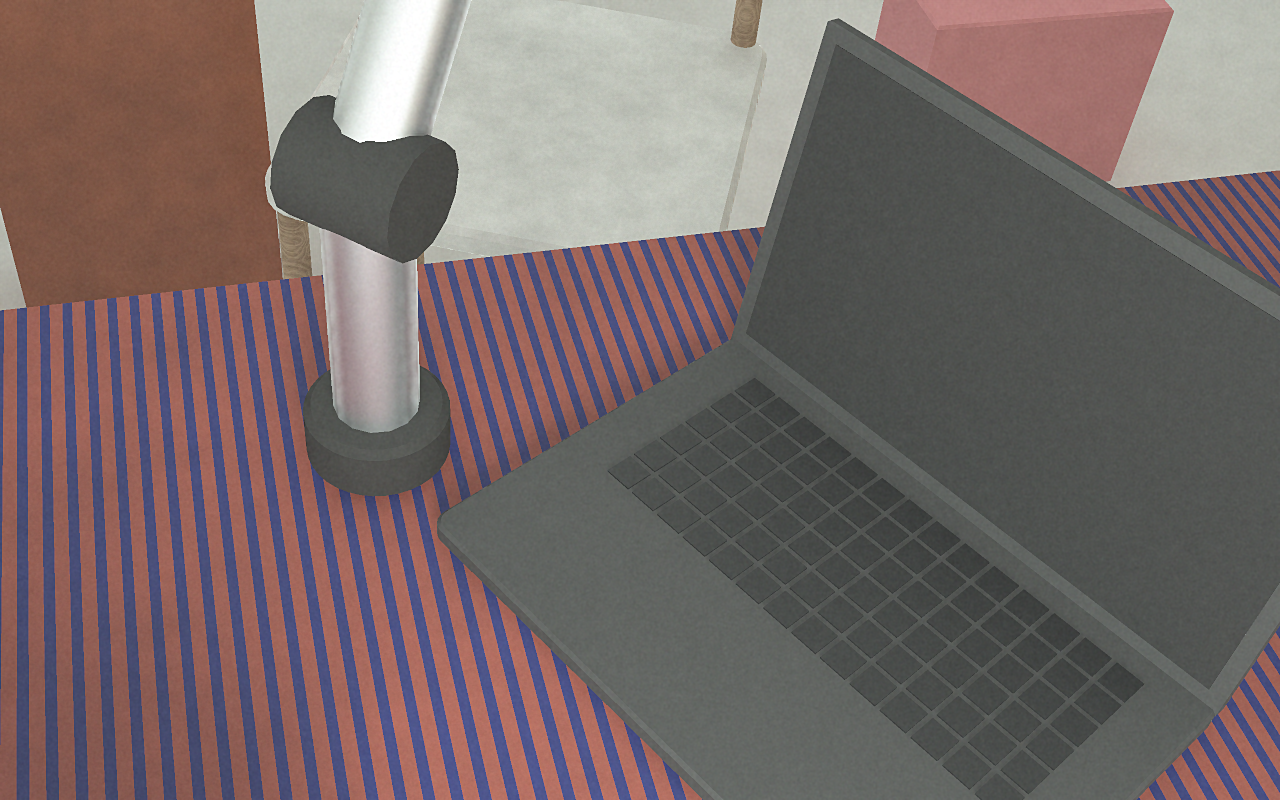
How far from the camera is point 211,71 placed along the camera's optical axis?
5.630 ft

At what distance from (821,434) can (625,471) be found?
0.112m

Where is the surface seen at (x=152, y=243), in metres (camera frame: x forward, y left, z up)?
(1.859, 0.577, 0.185)

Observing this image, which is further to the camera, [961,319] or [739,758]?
[961,319]

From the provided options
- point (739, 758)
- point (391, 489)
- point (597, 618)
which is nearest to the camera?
point (739, 758)

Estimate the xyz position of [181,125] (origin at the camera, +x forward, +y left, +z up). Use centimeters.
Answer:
(175.5, 51.2, 30.7)

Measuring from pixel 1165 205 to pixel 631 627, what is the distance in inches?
20.35

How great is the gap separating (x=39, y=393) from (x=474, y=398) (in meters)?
0.232

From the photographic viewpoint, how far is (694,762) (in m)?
0.704

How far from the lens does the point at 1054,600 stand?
30.96 inches

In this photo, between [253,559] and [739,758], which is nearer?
[739,758]

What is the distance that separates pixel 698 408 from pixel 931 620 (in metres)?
0.176

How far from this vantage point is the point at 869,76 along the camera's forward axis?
770 millimetres

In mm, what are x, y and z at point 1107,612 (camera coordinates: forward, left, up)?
(774, -230, -105)

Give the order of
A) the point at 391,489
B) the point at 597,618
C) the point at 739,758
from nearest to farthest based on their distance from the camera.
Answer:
the point at 739,758, the point at 597,618, the point at 391,489

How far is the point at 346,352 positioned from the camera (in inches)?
29.85

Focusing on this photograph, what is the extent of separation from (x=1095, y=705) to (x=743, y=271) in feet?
1.139

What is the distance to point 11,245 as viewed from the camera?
1.809m

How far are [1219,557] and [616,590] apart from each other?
282 millimetres

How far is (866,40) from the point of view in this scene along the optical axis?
768 millimetres

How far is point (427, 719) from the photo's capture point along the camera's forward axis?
72.1 centimetres

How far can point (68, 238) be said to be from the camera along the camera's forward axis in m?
1.823
